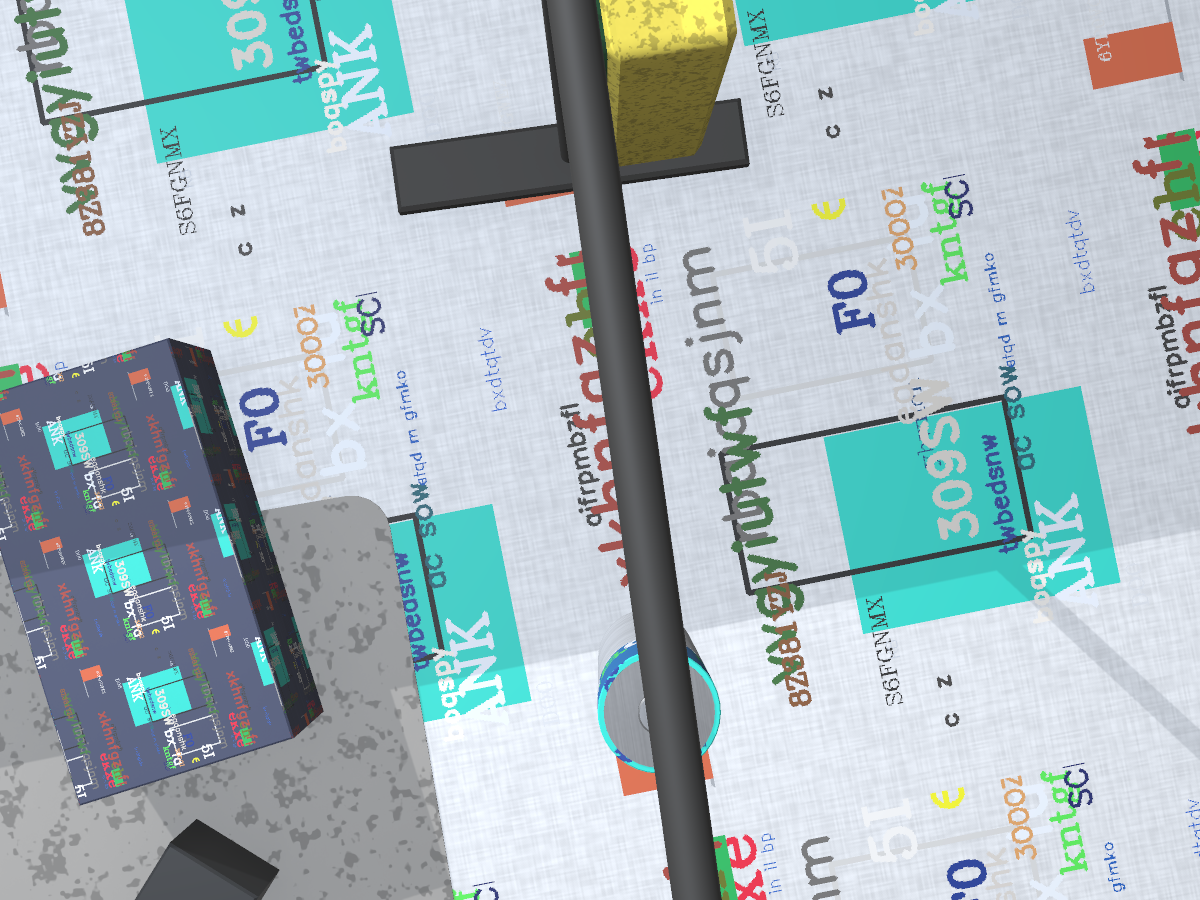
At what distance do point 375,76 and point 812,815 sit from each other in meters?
0.392

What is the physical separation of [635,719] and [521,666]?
1.409ft

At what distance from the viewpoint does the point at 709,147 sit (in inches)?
26.21

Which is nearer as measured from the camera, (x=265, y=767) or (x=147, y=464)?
(x=147, y=464)

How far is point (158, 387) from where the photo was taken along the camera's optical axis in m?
0.609

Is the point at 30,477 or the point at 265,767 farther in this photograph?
the point at 265,767

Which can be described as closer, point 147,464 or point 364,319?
point 147,464

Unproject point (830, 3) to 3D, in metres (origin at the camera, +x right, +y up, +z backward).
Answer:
(0.106, 0.205, -0.679)

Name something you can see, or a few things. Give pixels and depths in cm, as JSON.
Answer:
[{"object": "box", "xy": [146, 570], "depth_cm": 60.8}]

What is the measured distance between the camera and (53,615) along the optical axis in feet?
1.994

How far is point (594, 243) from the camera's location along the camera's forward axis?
0.236m

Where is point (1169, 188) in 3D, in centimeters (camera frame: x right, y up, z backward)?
(26.1, 12.0, -67.8)

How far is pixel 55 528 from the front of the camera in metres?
0.608

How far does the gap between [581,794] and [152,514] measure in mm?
229

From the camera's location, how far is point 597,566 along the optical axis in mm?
676

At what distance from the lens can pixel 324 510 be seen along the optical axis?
0.675 m

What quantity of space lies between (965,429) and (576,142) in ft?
1.554

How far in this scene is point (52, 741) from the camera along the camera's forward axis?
2.212ft
